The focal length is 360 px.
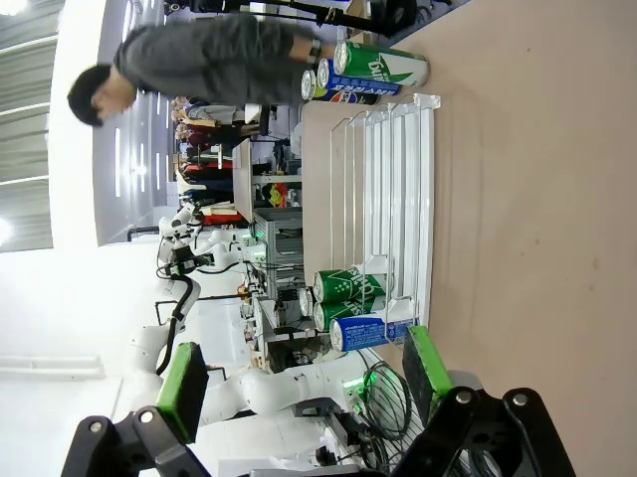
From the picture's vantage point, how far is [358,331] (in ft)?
1.680

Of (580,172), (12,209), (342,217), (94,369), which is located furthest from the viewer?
(94,369)

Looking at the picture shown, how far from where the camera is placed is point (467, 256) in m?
0.448

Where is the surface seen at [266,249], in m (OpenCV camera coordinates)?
(-0.394, 0.026, 2.692)

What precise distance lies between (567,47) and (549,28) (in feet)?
0.104

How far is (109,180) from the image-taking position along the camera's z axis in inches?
148.79

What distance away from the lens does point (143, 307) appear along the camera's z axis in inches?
145.92

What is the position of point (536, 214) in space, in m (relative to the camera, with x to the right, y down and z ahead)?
(0.229, -0.034, 0.332)

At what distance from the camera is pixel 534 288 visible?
1.113 feet

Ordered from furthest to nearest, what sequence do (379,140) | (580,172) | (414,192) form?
(379,140), (414,192), (580,172)

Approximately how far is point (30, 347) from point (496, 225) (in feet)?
15.730

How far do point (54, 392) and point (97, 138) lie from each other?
9.572 feet

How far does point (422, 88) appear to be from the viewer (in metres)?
0.501

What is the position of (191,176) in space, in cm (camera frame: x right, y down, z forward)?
(-142.7, -78.8, 384.7)

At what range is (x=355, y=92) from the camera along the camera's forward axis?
600 millimetres

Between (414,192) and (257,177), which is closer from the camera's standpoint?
(414,192)

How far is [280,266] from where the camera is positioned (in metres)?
2.814

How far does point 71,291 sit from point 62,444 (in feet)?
5.578

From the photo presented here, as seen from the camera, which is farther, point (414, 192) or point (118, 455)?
point (414, 192)

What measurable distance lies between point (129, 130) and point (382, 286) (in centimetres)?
485.9

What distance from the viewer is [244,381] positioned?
101.2 centimetres

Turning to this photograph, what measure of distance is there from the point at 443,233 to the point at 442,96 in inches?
7.63

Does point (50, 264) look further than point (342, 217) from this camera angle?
Yes
